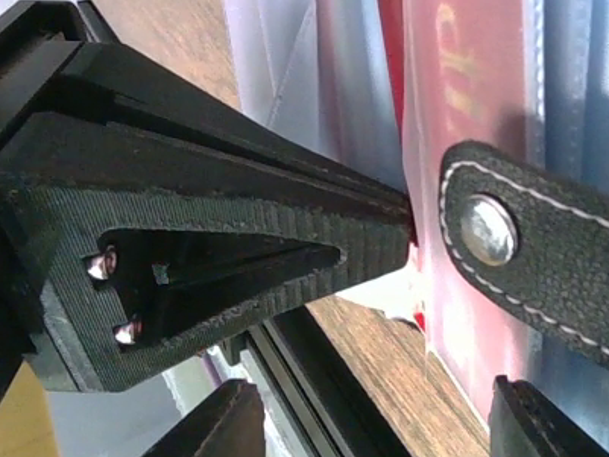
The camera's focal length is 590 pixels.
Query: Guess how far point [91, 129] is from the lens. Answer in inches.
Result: Approximately 4.5 in
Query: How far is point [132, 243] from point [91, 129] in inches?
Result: Approximately 1.1 in
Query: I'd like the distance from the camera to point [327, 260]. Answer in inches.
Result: Approximately 5.3 in
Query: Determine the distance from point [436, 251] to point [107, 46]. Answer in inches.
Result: Approximately 3.3 in
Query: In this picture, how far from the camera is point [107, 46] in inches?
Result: Approximately 5.2 in
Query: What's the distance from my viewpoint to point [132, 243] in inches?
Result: Approximately 5.2 in
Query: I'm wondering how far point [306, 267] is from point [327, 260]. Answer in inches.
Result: Approximately 0.2 in
